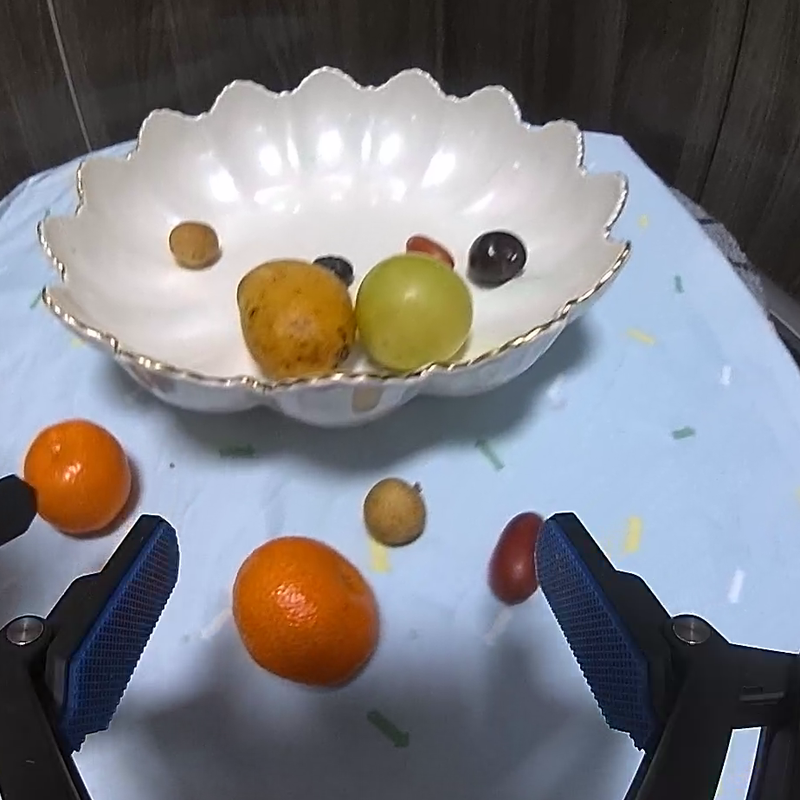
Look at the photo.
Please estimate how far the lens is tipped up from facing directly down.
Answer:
About 38°
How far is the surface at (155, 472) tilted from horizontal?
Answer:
About 0°
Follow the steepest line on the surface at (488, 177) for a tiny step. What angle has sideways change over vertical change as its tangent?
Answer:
About 40°
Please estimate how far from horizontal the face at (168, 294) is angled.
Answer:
About 22°
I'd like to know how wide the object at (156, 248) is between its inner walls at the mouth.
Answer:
About 27 centimeters
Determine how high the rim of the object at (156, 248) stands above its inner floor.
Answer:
About 6 centimeters
